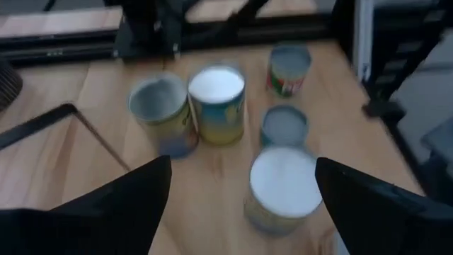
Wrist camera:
Compute the distance along the gripper's forward axis from the finger tips to the cans located at (281, 188). (Unit: m)
Roughly 0.072 metres.
With respect to the gripper, is the cans located at (281, 188) located on the left or on the right?
Right.
In camera terms, does the TCP go up or down to point at the cans located at (281, 188)?
Down.
